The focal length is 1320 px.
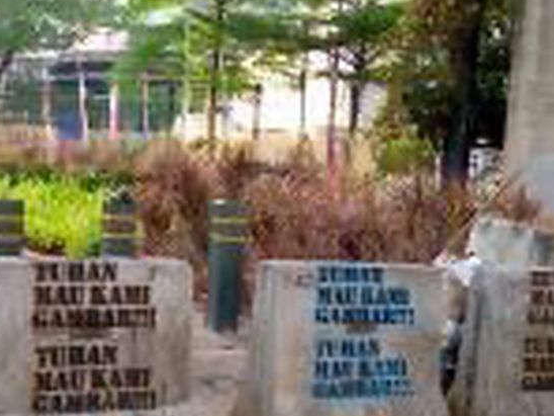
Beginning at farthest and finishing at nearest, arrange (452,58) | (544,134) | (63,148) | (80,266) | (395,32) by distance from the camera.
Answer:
(63,148) > (395,32) > (452,58) > (544,134) > (80,266)

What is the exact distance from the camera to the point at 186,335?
273 inches

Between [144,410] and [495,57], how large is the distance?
424 inches

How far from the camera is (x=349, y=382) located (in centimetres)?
733

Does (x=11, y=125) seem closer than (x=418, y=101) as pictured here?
No

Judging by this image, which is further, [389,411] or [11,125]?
[11,125]

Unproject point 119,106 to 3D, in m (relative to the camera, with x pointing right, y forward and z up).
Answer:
(-6.78, 57.00, 4.38)

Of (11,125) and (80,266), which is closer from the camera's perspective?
(80,266)

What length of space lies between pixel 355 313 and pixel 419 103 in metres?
9.44

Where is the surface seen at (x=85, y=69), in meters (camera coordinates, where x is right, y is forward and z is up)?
(-10.22, 70.38, 7.42)

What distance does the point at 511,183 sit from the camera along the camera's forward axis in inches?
490

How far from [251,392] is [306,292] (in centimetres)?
67

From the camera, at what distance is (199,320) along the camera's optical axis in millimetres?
11833

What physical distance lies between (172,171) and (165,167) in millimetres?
456

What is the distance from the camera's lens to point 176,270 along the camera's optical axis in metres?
6.89

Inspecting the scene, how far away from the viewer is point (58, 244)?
1600 cm

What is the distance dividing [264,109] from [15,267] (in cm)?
5808

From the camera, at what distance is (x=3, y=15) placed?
49824 millimetres

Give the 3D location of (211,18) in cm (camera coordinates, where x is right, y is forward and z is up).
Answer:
(-133, 2699, 384)

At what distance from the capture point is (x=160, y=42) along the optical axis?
30048 mm

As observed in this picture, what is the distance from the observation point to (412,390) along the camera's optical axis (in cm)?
757

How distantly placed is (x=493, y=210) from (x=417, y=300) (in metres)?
4.64

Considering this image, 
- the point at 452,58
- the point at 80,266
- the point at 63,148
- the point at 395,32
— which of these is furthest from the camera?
the point at 63,148
